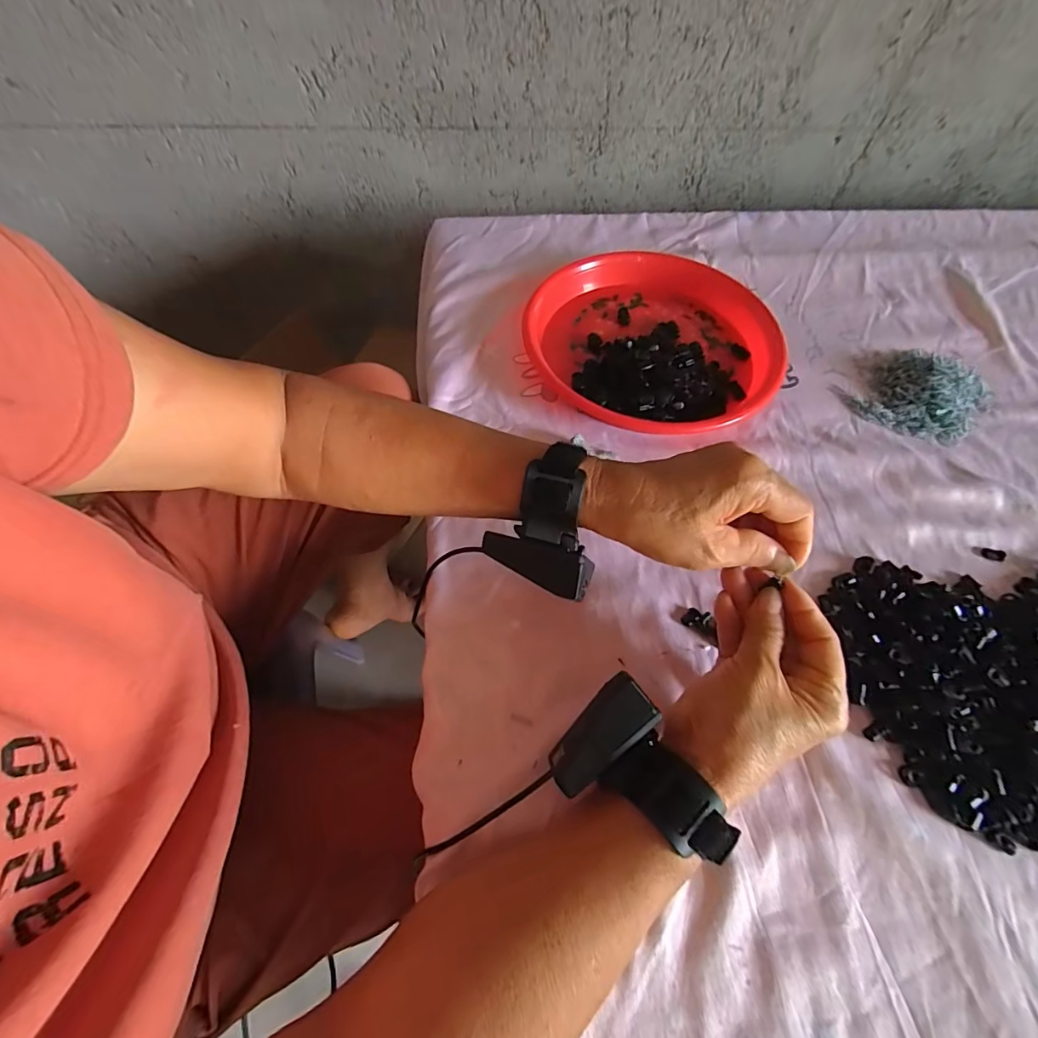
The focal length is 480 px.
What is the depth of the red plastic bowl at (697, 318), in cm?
48.7
